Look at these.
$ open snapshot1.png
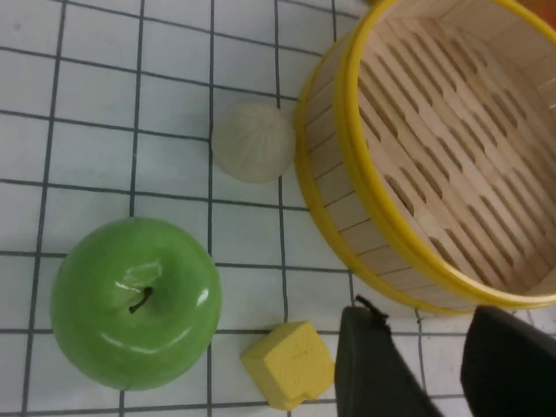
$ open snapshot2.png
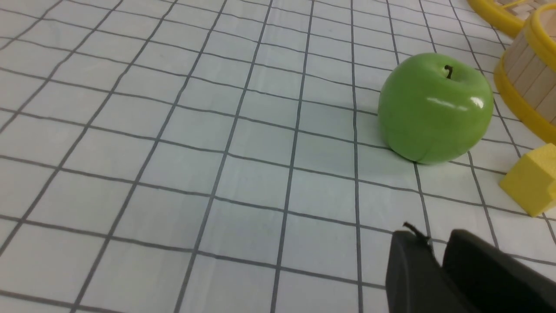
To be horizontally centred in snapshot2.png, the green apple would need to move left.
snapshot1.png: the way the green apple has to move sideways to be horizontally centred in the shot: right.
